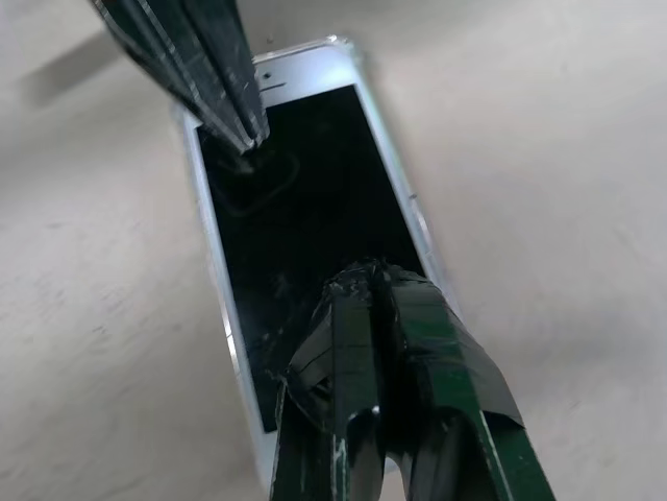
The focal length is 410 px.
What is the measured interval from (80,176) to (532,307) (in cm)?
12.8

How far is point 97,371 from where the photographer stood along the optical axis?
0.103 m

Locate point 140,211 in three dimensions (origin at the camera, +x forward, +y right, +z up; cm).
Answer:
(11.2, -5.1, 1.1)

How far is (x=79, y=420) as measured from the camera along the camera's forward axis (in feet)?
0.327

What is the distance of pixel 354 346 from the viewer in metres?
0.062

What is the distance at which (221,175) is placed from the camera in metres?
0.114

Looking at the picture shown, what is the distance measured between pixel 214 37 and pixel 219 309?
0.066 m

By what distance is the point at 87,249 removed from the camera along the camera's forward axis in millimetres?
110

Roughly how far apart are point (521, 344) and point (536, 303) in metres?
0.012

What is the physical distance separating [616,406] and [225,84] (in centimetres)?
12.1

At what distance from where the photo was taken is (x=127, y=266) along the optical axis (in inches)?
4.27

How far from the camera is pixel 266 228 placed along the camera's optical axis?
0.111 m

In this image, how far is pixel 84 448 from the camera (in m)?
0.098

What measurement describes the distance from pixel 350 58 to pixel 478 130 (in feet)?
0.143

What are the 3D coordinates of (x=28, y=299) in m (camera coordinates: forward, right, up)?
(0.108, -0.080, -0.013)

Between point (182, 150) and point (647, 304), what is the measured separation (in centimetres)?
13.0

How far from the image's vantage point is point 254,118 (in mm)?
102

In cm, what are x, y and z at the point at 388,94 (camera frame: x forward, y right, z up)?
(12.0, 1.8, 4.6)
